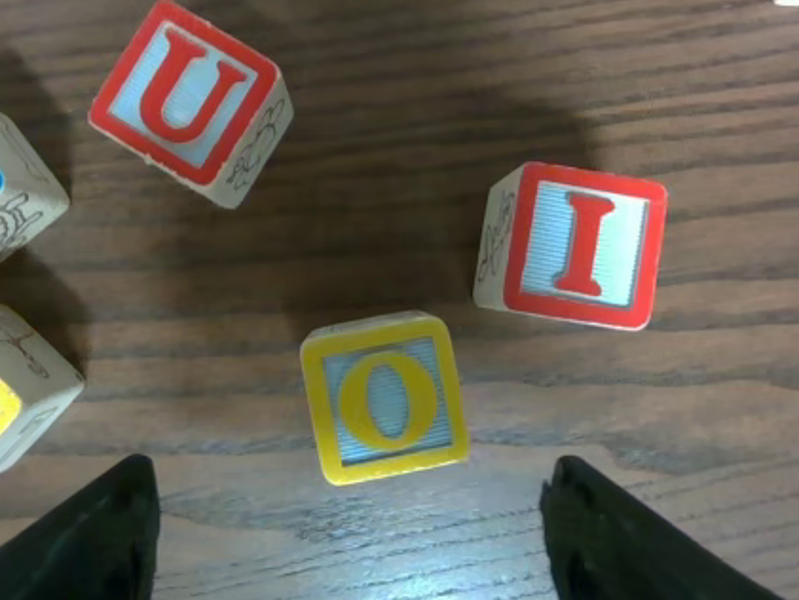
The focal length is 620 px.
Operator: Need depth of the yellow lettered cube seen at (382, 376) from the camera.
[a] 61 millimetres
[b] 121 millimetres
[c] 241 millimetres
Robot: b
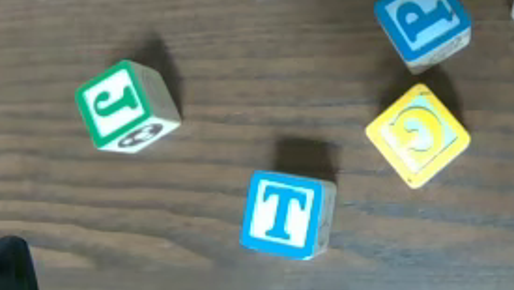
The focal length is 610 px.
Operator: Need depth of the blue-edged cube seen at (423, 17) from the camera.
[a] 531 millimetres
[b] 242 millimetres
Robot: b
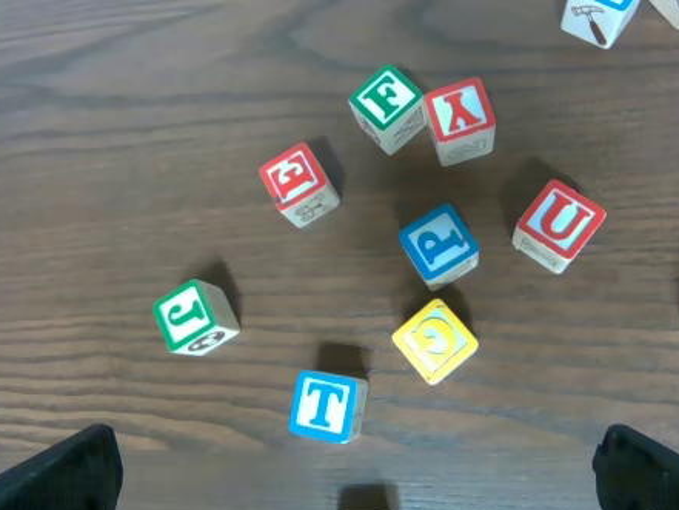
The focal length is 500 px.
Operator: Need depth of the yellow cube seen at (436, 341) from the camera.
[a] 1037 millimetres
[b] 233 millimetres
[c] 492 millimetres
Robot: b
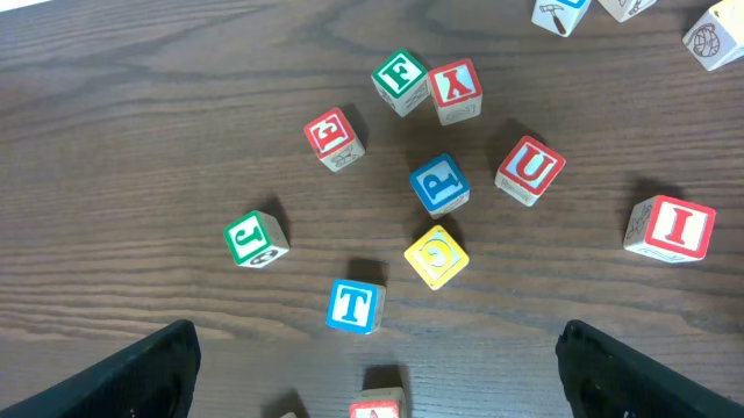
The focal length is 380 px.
Operator: Need depth of the blue-edged cube seen at (440, 185) from the camera.
[a] 117 millimetres
[b] 499 millimetres
[c] 1030 millimetres
[d] 242 millimetres
Robot: d
